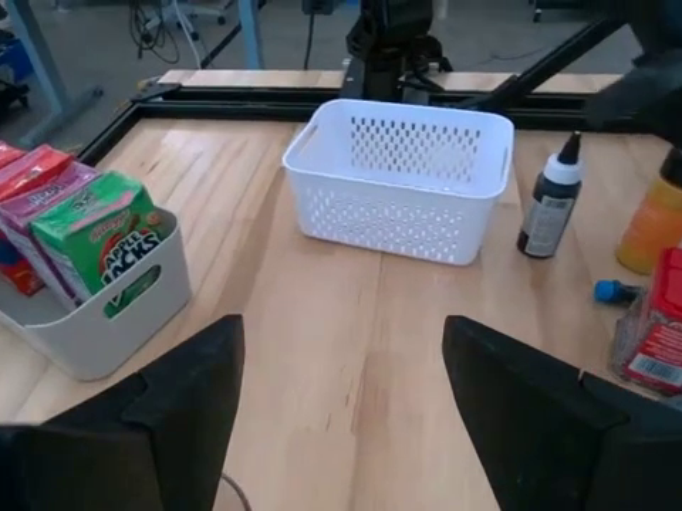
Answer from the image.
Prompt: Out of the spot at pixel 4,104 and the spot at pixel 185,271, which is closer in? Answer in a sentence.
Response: The spot at pixel 4,104 and the spot at pixel 185,271 differ in depth, and the closer of them is the spot at pixel 185,271.

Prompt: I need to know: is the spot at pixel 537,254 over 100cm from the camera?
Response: No

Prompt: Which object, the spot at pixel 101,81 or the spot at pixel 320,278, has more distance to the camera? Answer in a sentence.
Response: Out of the spot at pixel 101,81 and the spot at pixel 320,278, the one further from the camera is the spot at pixel 101,81.

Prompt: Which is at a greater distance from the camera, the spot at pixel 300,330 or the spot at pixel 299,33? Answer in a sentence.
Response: Of the spot at pixel 300,330 and the spot at pixel 299,33, the one with the larger depth is the spot at pixel 299,33.

